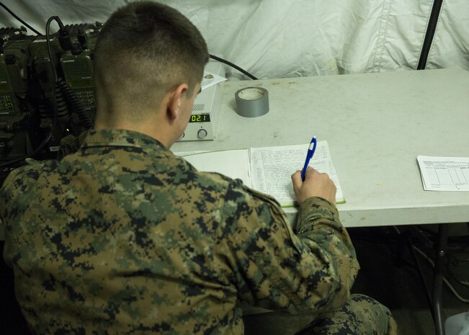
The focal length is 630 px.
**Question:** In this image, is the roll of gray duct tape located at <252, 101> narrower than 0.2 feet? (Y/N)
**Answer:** N.

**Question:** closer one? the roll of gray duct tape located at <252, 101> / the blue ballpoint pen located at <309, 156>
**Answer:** The blue ballpoint pen.

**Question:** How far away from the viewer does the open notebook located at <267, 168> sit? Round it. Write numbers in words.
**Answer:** Five feet.

